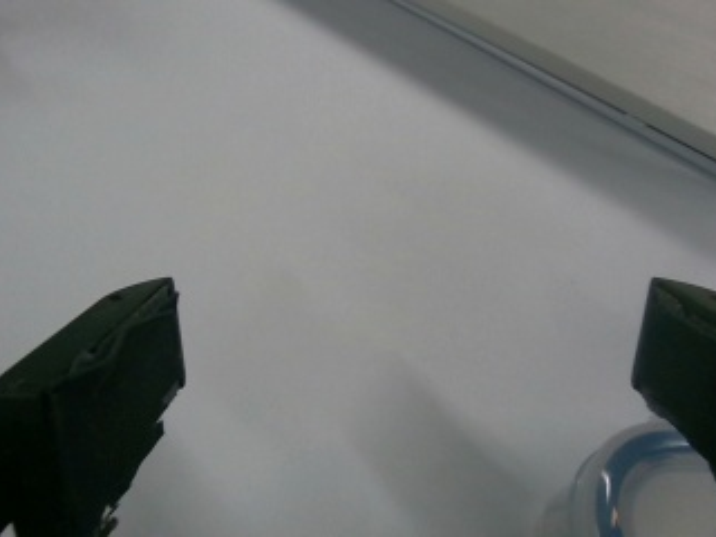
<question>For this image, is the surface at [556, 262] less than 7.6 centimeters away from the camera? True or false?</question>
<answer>false</answer>
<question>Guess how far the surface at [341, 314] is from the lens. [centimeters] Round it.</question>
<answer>Close to 17 centimeters.</answer>
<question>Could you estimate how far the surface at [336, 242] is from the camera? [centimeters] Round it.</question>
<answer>Around 18 centimeters.</answer>
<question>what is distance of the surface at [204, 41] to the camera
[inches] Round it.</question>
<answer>The camera is 10 inches from the surface at [204, 41].</answer>
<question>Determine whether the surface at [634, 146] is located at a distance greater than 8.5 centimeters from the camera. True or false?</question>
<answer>true</answer>
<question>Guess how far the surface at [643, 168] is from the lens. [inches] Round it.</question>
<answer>Close to 8 inches.</answer>
